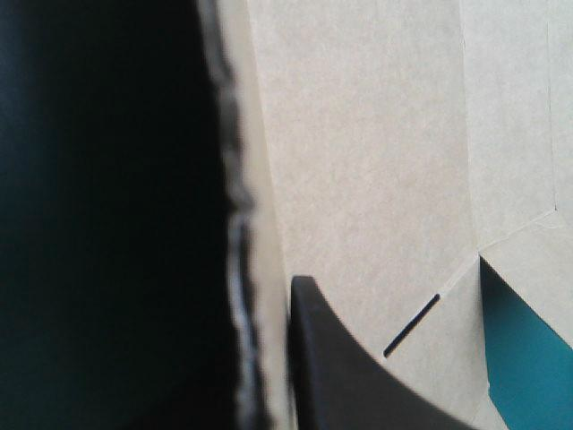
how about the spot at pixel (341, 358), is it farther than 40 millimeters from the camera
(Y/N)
Y
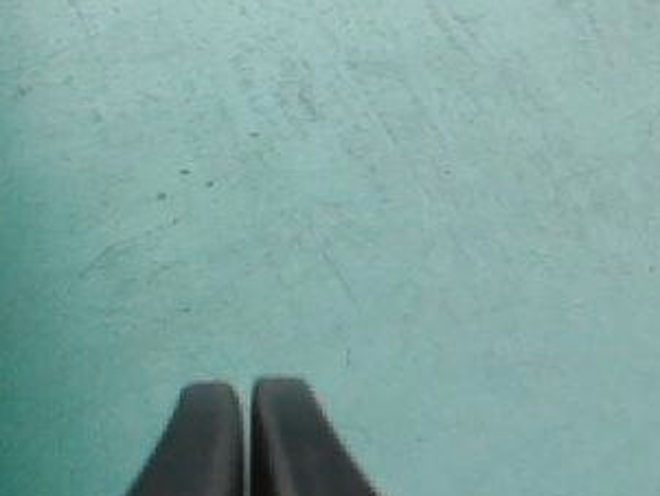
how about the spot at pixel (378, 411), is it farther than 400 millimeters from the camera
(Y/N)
N
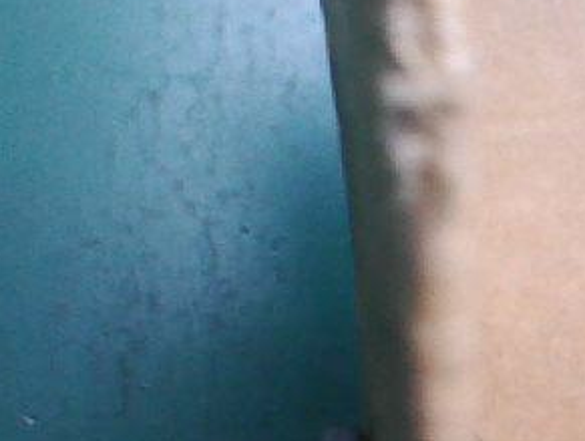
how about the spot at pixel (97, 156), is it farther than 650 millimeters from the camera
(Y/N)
N
